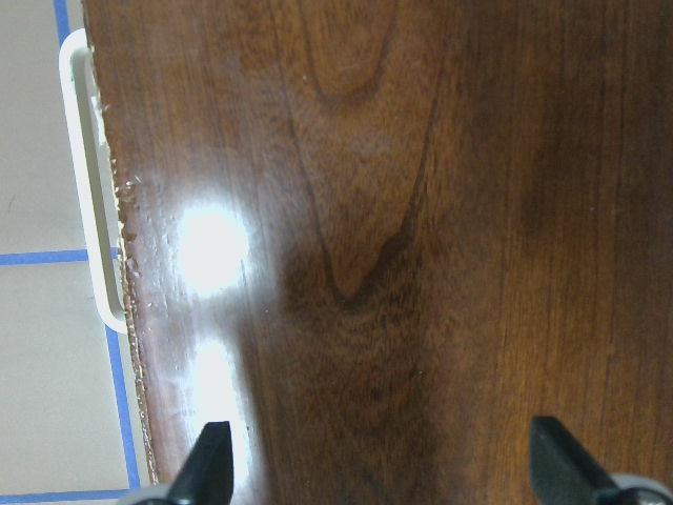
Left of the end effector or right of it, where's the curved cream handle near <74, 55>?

Left

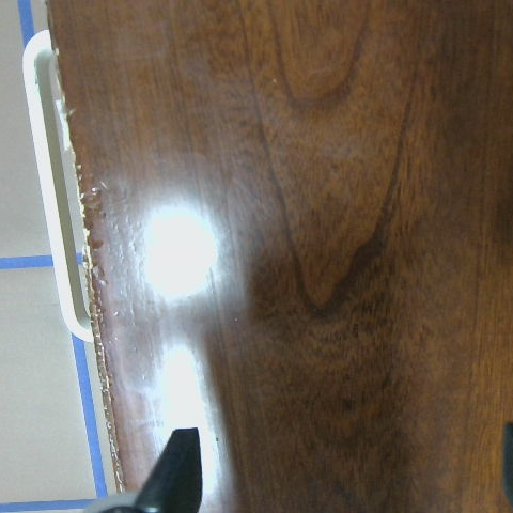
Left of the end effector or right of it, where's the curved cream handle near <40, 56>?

Left

